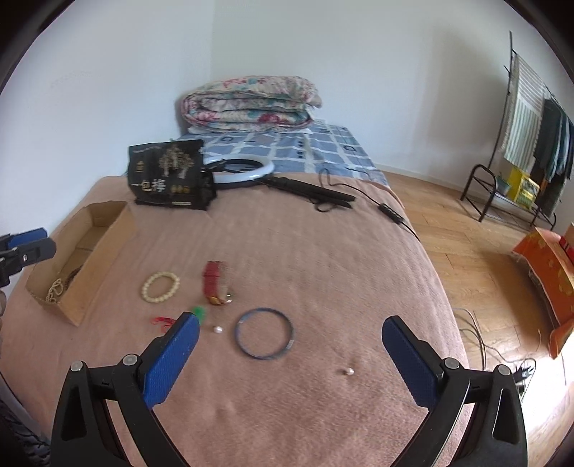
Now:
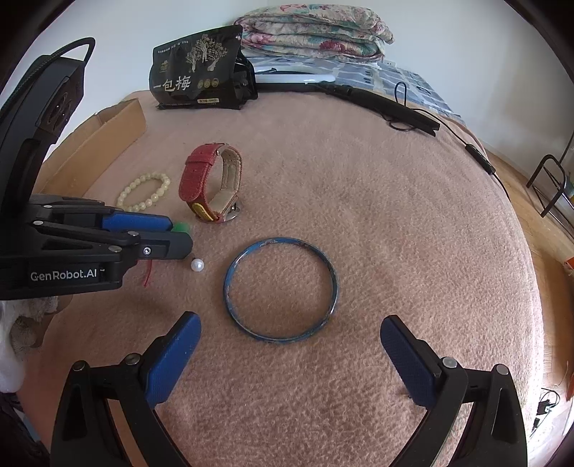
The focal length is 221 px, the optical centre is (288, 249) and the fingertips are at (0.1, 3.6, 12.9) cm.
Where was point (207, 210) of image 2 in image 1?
[218, 300]
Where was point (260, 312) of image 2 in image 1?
[257, 346]
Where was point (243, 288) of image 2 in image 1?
[246, 337]
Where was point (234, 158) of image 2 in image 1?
[224, 266]
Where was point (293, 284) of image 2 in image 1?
[271, 330]
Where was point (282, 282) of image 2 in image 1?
[265, 330]
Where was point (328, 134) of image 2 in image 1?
[273, 230]
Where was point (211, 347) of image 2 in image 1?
[236, 368]
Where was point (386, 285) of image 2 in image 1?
[318, 322]
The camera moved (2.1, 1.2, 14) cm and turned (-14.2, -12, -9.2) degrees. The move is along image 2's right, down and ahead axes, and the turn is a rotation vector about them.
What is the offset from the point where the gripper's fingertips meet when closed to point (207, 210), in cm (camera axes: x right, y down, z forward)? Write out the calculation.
Match in image 1: (218, 300)
Lens distortion: small
Corrected for the turn = (218, 300) rotated by (14.2, 12, 9.2) degrees = (265, 236)
Shift in x = 265 - 207 = 58 px
Pixels from centre = 265 - 288 = -23 px
Depth = (focal length * move right - pixels from centre * move ahead) / shift = (221 * 2.1 - (-23) * 14) / 58 = (464.1 - (-322)) / 58 = 786.1 / 58 = 13.6 cm
Right of the camera: about -5.3 cm
Down from the camera: about -2.5 cm
From the fingertips = (right, down, depth) - fingertips = (-5.3, -2.5, 13.6) - (0.1, 3.6, 12.9) = (-5.4, -6.1, 0.7) cm
Would closing now pinch that exact spot? no
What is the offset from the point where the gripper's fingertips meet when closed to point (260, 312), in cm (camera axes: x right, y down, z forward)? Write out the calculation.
Match in image 1: (257, 346)
Lens distortion: too large to triangulate
Estimated depth: about 12.6 cm
Right of the camera = (x - centre x) * depth / focal length = (260 - 288) * 12.6 / 221 = -1.6 cm
Down from the camera = (y - centre y) * depth / focal length = (312 - 249) * 12.6 / 221 = 3.6 cm
From the fingertips = (right, down, depth) - fingertips = (-1.6, 3.6, 12.6) - (0.1, 3.6, 12.9) = (-1.7, 0.0, -0.3) cm
Would closing now pinch that exact spot? yes
